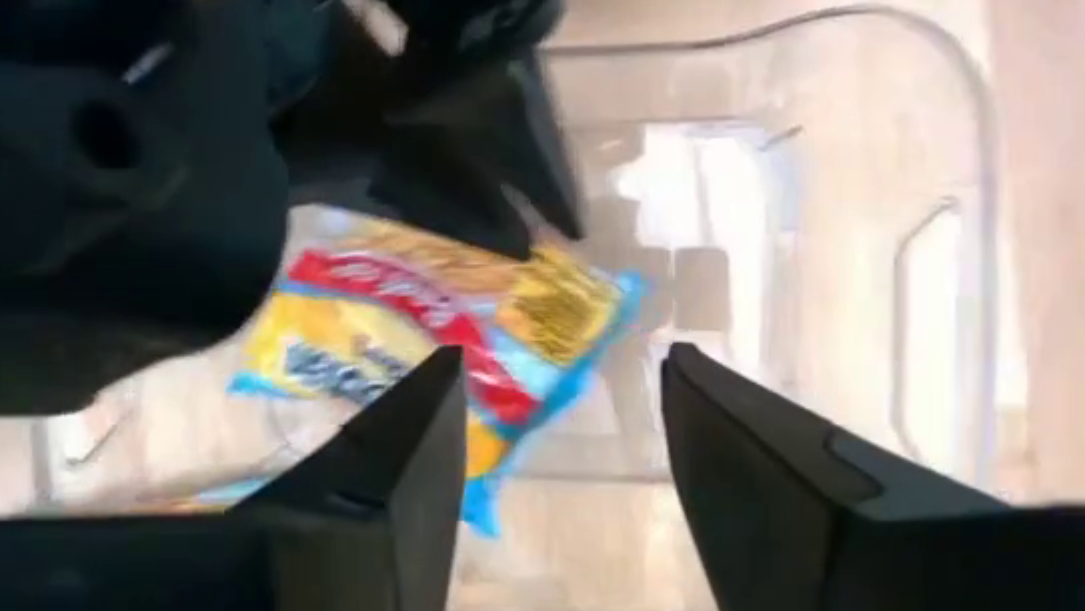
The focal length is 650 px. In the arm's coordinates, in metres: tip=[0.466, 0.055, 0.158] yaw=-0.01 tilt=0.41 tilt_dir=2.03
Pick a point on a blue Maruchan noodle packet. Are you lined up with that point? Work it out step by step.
Blue Maruchan noodle packet: pixel (541, 333)
Going straight down, the gripper lands at: (607, 329)
Offset right in the image ≈ -0.022 m
Offset up in the image ≈ -0.002 m
Image right, in the arm's axes = (cos(yaw), sin(yaw)) = (cos(-0.01), sin(-0.01)) = (1.000, -0.010)
Image up, in the arm's axes = (-sin(yaw), cos(yaw)) = (0.010, 1.000)
Move = offset right × image right + offset up × image up = -0.022 × (1.000, -0.010) + (-0.002) × (0.010, 1.000) = (-0.022, -0.002) m
New position = tip + move = (0.466, 0.055) + (-0.022, -0.002) = (0.444, 0.053) m
Distance to move = √((-0.022)² + (-0.002)²) = 0.022 m
Lined up (within 0.02 m)? 0.022 ≥ 0.02, so no
